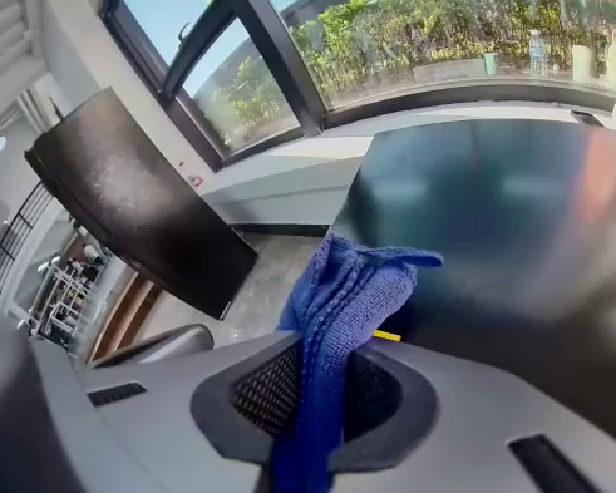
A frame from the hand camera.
### whether point (x=440, y=166) is farther from the viewer than the blue knitted cloth at (x=334, y=340)
True or false?
true

### Guess how far point (x=261, y=75) is from the lens. Answer in a sentence.
I'd estimate 69.2 cm.

### Point (x=276, y=353) is less than 8 cm from camera, true? True or false?
true

